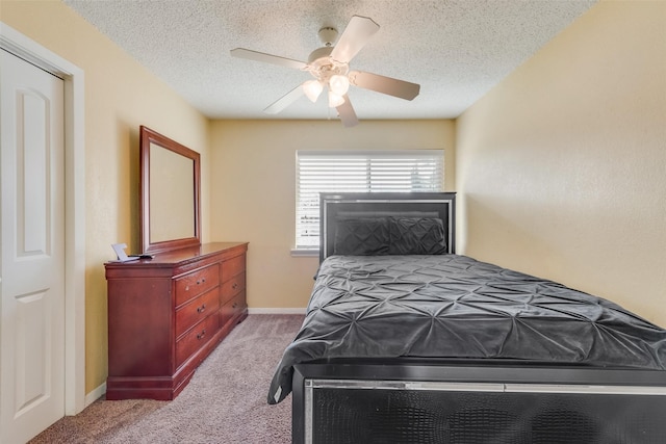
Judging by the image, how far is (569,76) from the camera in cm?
198

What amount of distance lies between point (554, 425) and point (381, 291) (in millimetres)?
821

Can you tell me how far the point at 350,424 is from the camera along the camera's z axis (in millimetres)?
1168

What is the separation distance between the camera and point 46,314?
5.90 ft

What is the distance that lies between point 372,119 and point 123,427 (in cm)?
361

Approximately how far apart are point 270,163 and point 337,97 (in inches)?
84.1

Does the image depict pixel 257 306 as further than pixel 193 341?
Yes

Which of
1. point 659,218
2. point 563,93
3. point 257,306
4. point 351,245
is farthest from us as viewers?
point 257,306

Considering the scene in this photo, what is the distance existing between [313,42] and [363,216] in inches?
72.9

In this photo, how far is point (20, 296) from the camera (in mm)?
1648

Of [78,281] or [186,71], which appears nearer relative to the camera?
[78,281]

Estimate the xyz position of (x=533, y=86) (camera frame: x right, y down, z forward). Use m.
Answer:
(1.47, -0.99, 2.36)

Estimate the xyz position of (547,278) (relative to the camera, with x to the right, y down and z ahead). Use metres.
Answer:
(1.46, 0.38, 2.19)

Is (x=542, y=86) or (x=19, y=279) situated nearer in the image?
(x=19, y=279)

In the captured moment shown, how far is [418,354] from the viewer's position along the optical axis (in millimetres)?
1202

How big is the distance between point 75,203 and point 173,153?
118 cm

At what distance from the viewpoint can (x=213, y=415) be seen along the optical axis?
1901 mm

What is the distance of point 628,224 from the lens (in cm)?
157

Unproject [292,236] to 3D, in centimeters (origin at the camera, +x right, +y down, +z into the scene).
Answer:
(-49, 18, 396)

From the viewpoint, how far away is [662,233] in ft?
4.59

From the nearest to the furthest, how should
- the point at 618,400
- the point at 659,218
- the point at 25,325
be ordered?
the point at 618,400
the point at 659,218
the point at 25,325

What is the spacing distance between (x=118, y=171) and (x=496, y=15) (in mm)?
2701

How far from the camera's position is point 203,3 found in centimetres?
181
